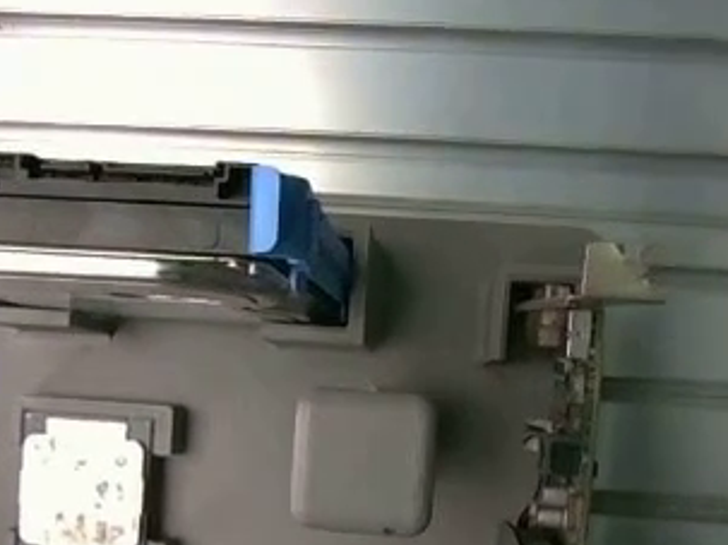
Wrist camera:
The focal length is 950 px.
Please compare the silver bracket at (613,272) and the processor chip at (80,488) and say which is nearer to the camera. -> silver bracket
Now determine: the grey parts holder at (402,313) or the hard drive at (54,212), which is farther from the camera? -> grey parts holder
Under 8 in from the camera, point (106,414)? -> No.
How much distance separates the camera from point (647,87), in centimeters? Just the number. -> 33.7
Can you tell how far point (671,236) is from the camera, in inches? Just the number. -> 13.0
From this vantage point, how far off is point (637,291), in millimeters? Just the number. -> 207
